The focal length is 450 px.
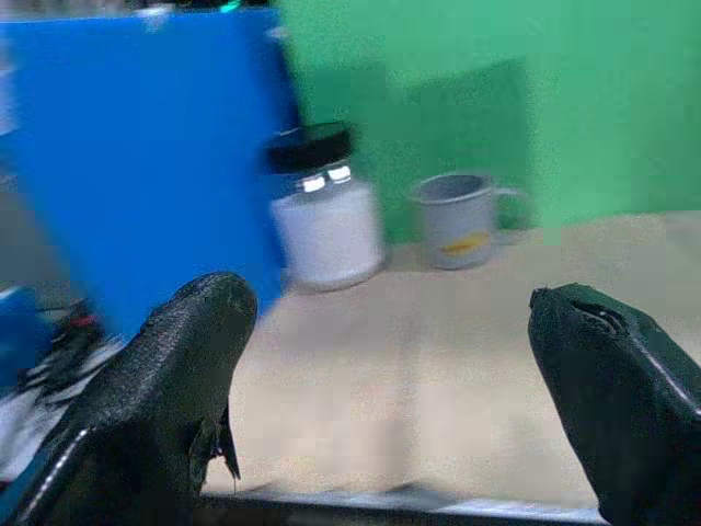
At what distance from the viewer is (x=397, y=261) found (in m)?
0.505

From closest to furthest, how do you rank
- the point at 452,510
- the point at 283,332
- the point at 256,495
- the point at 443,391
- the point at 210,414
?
the point at 210,414 → the point at 452,510 → the point at 256,495 → the point at 443,391 → the point at 283,332

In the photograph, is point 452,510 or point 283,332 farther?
point 283,332

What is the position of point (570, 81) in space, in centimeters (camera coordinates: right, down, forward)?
(21.1, -17.8, 43.6)

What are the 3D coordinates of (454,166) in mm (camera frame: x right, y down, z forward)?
(109, -107, 492)

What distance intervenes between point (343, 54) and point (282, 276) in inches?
9.69

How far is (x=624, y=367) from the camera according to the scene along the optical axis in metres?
0.070

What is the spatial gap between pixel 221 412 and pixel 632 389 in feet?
0.226

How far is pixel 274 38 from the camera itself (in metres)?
0.528

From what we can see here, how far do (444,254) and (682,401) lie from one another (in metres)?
0.400

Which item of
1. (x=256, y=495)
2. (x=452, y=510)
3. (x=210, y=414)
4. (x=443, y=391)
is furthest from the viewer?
(x=443, y=391)

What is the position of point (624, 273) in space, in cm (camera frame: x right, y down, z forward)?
(24.3, 1.0, 40.0)

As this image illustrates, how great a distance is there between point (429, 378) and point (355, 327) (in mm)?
101

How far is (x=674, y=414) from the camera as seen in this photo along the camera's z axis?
2.38 inches

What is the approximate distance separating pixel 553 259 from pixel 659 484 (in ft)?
1.351

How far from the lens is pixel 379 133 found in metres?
0.492

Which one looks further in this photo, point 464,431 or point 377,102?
point 377,102

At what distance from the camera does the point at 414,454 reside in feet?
0.898

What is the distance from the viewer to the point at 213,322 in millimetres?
78

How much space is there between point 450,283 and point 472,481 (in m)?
0.220

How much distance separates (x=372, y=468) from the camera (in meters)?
0.271

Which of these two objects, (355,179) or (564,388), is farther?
(355,179)

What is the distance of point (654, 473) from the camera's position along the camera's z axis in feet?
0.208
